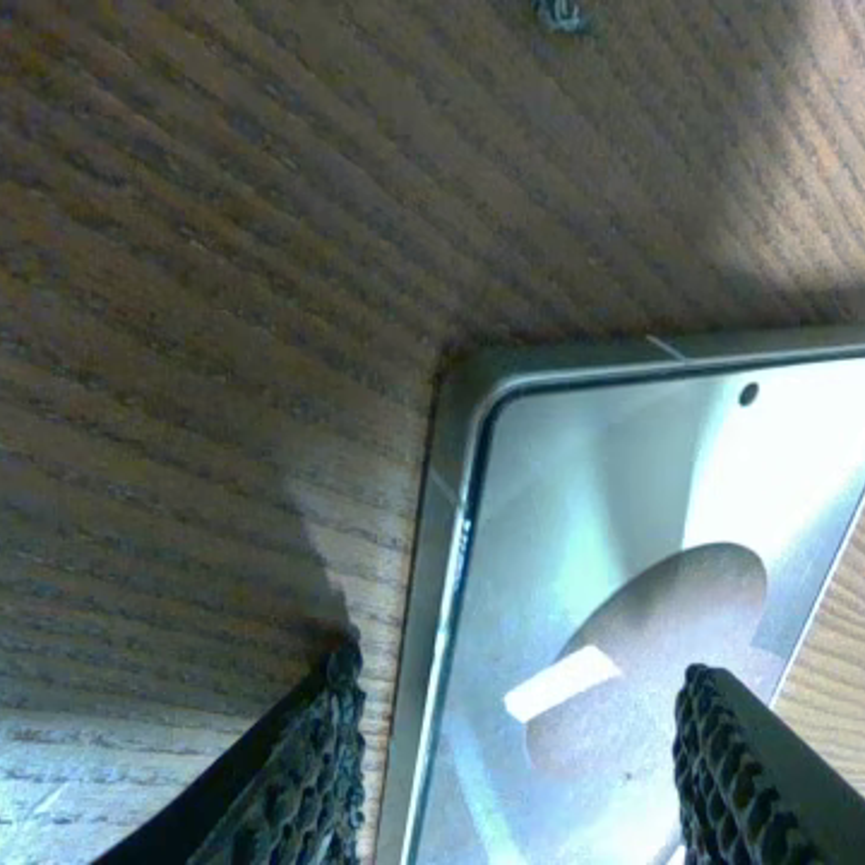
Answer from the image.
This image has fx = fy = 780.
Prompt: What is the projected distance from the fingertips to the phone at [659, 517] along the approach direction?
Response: ~15mm

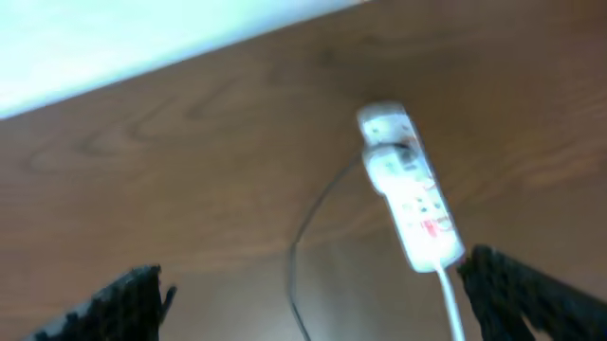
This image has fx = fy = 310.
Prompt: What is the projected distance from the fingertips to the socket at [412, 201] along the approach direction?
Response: ~265mm

